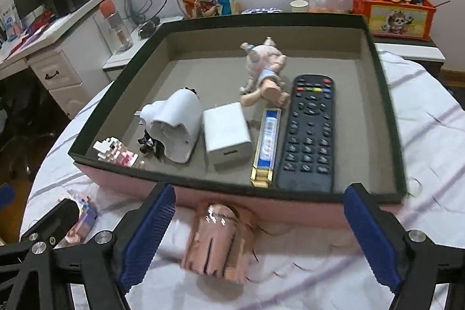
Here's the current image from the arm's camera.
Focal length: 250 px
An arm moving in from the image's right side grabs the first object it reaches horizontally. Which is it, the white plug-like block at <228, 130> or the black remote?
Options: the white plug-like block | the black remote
the black remote
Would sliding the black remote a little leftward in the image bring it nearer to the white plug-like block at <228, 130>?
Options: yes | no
yes
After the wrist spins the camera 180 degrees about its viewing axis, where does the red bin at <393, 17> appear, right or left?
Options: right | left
left
